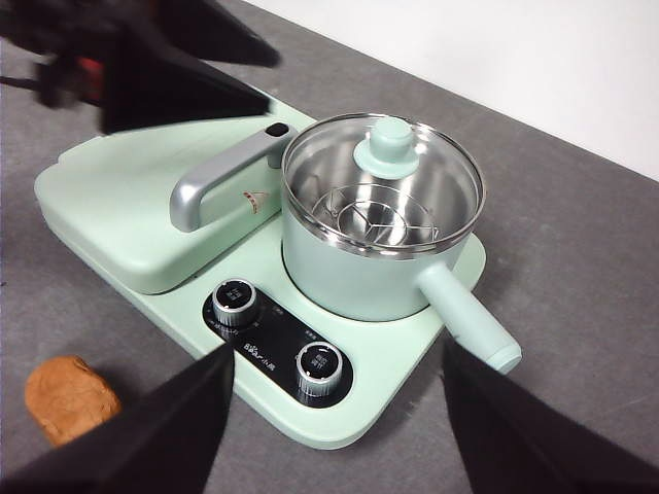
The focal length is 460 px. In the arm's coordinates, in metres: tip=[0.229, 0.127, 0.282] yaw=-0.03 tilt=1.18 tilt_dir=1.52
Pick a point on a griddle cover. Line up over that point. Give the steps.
Griddle cover: at (253, 201)
Where the gripper would land: below the image
Offset right in the image ~ -0.067 m
Offset up in the image ~ 0.257 m
Image right, in the arm's axes = (cos(yaw), sin(yaw)) = (cos(-0.03), sin(-0.03)) = (1.000, -0.030)
Image up, in the arm's axes = (-sin(yaw), cos(yaw)) = (0.030, 1.000)
Move = offset right * image right + offset up * image up = -0.067 * (1.000, -0.030) + 0.257 * (0.030, 1.000) = (-0.059, 0.259) m
Goal = tip + move = (0.229, 0.127) + (-0.059, 0.259) = (0.170, 0.386) m
Distance to move = sqrt((-0.059)**2 + 0.259**2) = 0.266 m
Already lined up (within 0.02 m)? 0.266 >= 0.02, so no
